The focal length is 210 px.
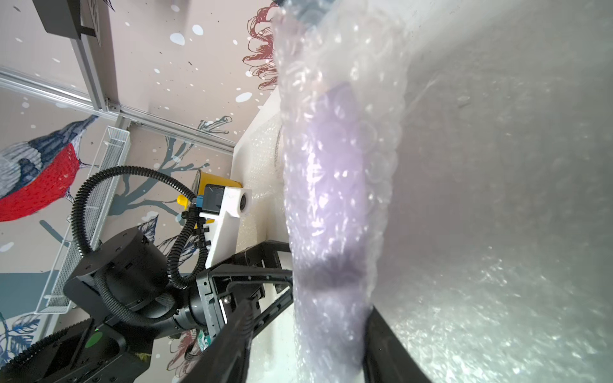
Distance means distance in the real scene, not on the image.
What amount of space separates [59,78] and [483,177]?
98.0cm

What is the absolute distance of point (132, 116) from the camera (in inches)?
28.24

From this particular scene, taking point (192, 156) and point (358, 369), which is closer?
point (358, 369)

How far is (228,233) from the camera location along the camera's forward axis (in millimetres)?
246

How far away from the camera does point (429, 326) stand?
160 millimetres

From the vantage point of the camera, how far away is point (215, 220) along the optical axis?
0.816 ft

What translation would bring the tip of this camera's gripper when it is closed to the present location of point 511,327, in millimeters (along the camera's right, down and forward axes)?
(120, 24, 30)

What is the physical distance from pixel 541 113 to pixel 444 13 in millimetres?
131

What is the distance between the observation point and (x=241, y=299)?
0.192m

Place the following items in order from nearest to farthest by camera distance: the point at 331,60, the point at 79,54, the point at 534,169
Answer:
the point at 331,60 < the point at 534,169 < the point at 79,54

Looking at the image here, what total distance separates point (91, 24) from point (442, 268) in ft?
1.848

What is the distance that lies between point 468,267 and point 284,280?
0.137 metres

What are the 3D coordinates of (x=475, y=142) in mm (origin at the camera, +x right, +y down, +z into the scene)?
(126, -32, 158)

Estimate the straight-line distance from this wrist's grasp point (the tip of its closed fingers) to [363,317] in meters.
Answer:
0.028

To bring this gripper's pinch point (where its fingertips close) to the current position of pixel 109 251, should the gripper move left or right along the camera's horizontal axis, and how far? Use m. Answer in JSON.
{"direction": "left", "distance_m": 0.198}

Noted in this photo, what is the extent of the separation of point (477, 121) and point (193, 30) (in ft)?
1.921

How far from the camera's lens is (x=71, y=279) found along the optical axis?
19.8cm

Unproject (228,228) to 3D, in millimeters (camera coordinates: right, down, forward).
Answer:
(-86, 41, 245)

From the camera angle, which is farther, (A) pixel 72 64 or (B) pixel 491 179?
(A) pixel 72 64

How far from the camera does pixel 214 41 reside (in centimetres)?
51.5

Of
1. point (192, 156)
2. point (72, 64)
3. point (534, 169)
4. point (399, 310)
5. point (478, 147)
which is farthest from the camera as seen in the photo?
point (192, 156)

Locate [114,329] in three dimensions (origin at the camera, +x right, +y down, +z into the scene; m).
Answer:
(-0.192, 0.131, 0.216)

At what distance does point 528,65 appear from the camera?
0.467 ft

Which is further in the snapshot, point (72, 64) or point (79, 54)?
point (72, 64)

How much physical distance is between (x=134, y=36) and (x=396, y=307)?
2.370ft

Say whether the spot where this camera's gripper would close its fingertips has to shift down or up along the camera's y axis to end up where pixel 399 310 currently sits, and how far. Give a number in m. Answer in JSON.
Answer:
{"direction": "down", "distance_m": 0.045}

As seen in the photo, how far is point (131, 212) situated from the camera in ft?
2.224
